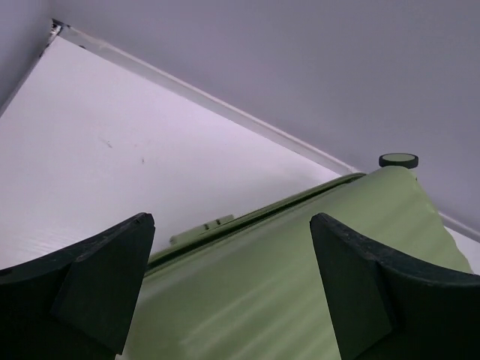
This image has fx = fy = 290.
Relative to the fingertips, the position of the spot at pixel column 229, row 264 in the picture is lower.
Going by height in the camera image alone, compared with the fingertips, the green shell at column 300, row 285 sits lower.
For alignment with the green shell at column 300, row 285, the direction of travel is right.
